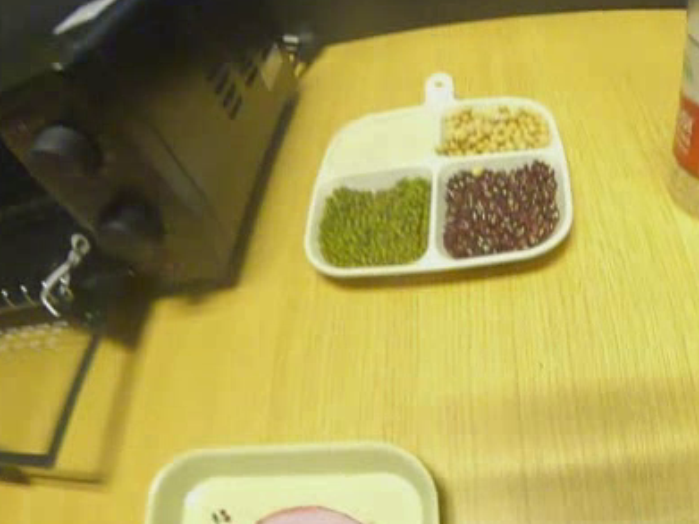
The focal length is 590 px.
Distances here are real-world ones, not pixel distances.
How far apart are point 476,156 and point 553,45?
224 mm

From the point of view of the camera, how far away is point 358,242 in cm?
35.8

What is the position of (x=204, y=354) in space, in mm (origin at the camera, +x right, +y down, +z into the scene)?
(-94, 64, 354)

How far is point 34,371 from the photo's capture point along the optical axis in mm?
412

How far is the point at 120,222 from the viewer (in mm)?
313

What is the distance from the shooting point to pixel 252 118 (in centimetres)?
42.0

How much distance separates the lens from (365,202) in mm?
379

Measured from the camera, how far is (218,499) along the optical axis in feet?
0.939

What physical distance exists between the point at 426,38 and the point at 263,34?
0.628 ft

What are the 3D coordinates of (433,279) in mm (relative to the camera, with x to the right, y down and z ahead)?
(49, 12, 336)

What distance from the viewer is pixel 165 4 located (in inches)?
12.33

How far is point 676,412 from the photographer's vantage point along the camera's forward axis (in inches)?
9.17

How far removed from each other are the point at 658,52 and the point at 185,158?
424mm

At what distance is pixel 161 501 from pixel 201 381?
0.291ft

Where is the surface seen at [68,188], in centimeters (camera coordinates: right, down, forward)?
(-16.1, -5.2, 29.9)

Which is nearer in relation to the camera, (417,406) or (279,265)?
(417,406)

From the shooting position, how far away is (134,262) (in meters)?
0.352

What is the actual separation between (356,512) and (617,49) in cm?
49.4

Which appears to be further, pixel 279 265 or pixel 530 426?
pixel 279 265

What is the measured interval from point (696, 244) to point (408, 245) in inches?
6.87

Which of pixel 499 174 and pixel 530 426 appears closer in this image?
pixel 530 426
